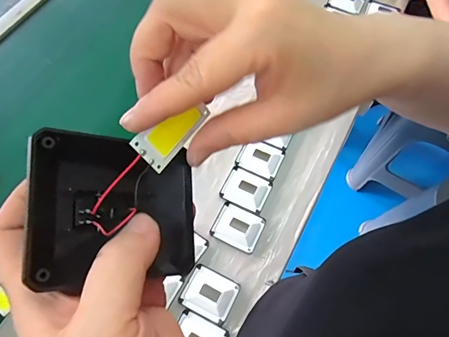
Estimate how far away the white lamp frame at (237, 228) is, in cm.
65.0
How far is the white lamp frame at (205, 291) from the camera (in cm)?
59.7
